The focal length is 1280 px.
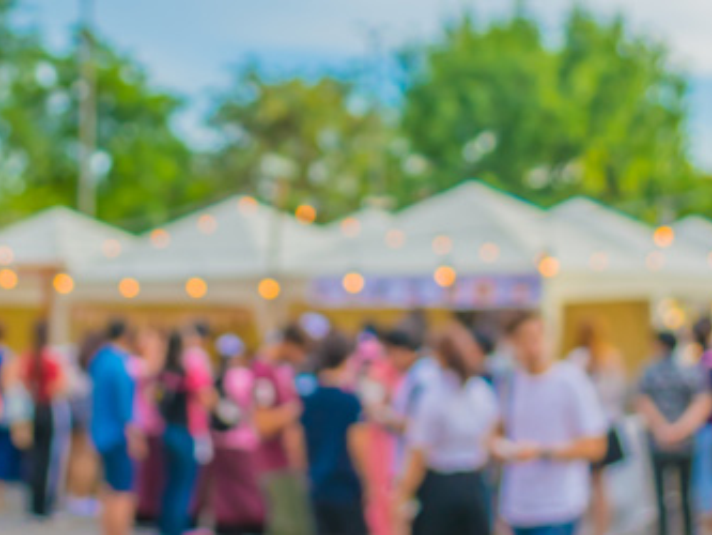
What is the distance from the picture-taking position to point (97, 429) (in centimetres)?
807

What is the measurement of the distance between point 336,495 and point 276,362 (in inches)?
44.5

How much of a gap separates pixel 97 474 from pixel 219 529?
2.45m

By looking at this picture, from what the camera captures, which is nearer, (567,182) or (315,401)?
(315,401)

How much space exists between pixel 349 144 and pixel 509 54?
10717mm

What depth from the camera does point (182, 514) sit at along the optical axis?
26.4 feet

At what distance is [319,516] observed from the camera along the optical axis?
23.2 ft

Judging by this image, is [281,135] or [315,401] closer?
[315,401]

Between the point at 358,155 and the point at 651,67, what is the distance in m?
10.8

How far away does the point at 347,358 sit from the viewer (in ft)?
22.7

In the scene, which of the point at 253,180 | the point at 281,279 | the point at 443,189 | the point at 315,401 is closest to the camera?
the point at 315,401

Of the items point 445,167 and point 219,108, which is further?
point 219,108

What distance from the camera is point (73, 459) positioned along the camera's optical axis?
10.4 meters

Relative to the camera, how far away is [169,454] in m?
7.90

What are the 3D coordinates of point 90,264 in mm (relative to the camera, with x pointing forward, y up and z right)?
(13718, 35, -2870)

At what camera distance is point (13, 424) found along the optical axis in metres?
10.7

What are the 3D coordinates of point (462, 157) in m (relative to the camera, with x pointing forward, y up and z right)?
(33.27, 2.85, 2.76)

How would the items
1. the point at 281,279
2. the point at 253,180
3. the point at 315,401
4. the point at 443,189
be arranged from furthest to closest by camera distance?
the point at 253,180
the point at 443,189
the point at 281,279
the point at 315,401

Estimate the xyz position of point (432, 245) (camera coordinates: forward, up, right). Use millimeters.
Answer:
(12293, 215, 735)

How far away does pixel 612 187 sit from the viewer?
116 feet

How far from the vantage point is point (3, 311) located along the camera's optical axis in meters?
14.1

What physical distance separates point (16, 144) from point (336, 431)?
108 feet

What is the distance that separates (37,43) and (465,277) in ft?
96.8
